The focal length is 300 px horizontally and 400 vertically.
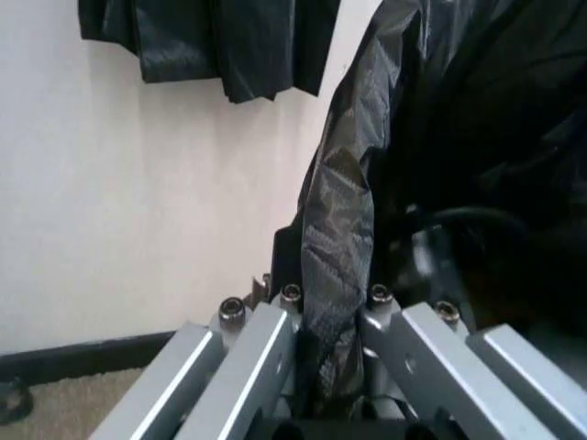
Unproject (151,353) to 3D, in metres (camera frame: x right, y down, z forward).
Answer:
(-0.246, 0.174, 0.520)

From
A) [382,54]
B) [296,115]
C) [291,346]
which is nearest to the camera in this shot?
[291,346]

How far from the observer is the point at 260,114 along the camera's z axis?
0.45m

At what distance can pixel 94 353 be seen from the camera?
478 mm

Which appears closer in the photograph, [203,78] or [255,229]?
[203,78]

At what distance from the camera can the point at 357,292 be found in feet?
0.31

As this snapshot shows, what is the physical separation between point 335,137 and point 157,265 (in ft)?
1.42

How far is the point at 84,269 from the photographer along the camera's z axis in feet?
1.39

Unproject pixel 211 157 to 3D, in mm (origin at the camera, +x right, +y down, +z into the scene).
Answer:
(-118, -72, 439)

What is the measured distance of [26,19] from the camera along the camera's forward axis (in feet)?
0.97

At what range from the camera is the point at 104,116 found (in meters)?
0.36

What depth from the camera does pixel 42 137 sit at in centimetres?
34.2

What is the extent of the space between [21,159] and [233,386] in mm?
416

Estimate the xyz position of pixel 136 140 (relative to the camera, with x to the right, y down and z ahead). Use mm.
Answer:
(-204, -80, 387)

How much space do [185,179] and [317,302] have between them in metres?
0.38

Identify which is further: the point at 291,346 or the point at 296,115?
the point at 296,115

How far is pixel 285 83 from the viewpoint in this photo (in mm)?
389

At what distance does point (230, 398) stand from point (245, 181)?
1.394 feet

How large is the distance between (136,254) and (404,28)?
0.45m

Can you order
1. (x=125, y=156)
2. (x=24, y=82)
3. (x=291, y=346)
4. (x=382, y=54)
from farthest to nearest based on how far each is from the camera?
(x=125, y=156) > (x=24, y=82) > (x=382, y=54) > (x=291, y=346)

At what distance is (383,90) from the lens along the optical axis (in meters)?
0.11

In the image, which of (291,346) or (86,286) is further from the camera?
(86,286)

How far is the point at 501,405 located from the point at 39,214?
48.0cm
